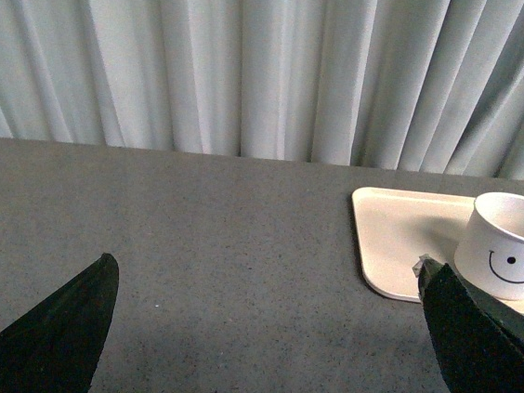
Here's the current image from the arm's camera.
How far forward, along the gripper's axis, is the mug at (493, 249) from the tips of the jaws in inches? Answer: Around 8.3 in forward.
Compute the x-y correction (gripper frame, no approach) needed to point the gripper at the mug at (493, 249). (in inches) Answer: The gripper should go 10.0 in to the right and 6.5 in down.
